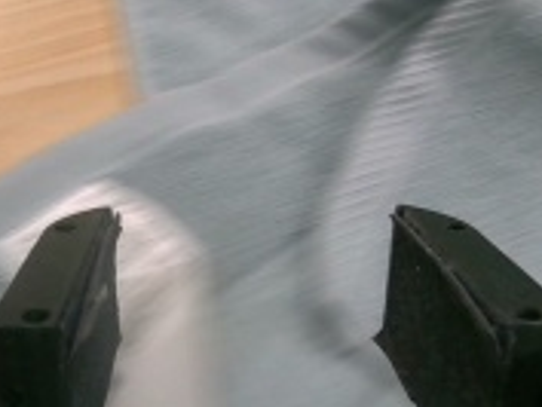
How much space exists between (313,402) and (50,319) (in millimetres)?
91

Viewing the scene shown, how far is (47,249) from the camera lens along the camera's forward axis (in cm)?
8.7

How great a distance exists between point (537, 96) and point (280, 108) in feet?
0.35

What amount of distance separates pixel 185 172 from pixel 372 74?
0.09 metres

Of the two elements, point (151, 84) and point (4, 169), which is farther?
point (151, 84)

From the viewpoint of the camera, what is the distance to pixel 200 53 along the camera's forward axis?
212 mm

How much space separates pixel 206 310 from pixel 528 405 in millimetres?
95

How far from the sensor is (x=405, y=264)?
0.10 metres

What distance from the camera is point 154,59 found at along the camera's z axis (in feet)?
0.67

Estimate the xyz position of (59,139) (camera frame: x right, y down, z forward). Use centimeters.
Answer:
(-5.6, -1.7, 17.1)

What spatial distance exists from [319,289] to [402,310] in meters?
0.07

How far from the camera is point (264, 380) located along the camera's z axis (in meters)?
0.15

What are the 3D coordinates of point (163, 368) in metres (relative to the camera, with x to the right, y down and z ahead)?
(-0.023, 0.035, 0.137)

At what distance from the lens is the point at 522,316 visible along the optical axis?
75 mm

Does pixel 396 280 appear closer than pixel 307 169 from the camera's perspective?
Yes

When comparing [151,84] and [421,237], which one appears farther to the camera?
[151,84]

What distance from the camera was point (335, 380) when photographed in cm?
15.5

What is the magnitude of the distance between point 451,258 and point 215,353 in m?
0.08

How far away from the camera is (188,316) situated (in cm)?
15.3

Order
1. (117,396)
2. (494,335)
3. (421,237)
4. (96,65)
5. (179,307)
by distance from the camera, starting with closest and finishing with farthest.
(494,335)
(421,237)
(117,396)
(179,307)
(96,65)

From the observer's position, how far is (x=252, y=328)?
0.527ft

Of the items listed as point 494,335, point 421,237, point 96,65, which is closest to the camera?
point 494,335

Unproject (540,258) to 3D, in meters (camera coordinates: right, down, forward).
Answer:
(0.082, 0.017, 0.215)
